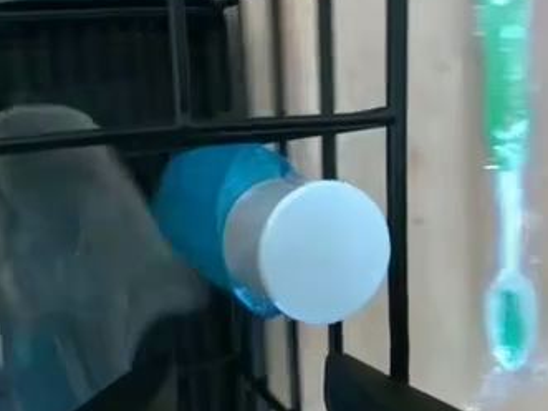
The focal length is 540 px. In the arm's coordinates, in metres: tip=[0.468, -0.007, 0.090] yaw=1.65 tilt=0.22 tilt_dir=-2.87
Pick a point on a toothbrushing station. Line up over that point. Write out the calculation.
Toothbrushing station: pixel (83, 77)
Going straight down, the gripper lands at: (241, 298)
Error right in the image ≈ -0.055 m
Error up in the image ≈ 0.080 m
Image right, in the arm's axes = (cos(yaw), sin(yaw)) = (cos(1.65), sin(1.65)) = (-0.079, 0.997)
Image up, in the arm's axes = (-sin(yaw), cos(yaw)) = (-0.997, -0.079)
Move = error right * image right + error up * image up = -0.055 * (-0.079, 0.997) + 0.080 * (-0.997, -0.079) = (-0.075, -0.061) m
Goal = tip + move = (0.468, -0.007) + (-0.075, -0.061) = (0.393, -0.068) m
Distance to move = sqrt((-0.075)^2 + (-0.061)^2) = 0.097 m
Lined up before moving (within 0.02 m)? 0.097 >= 0.02, so no
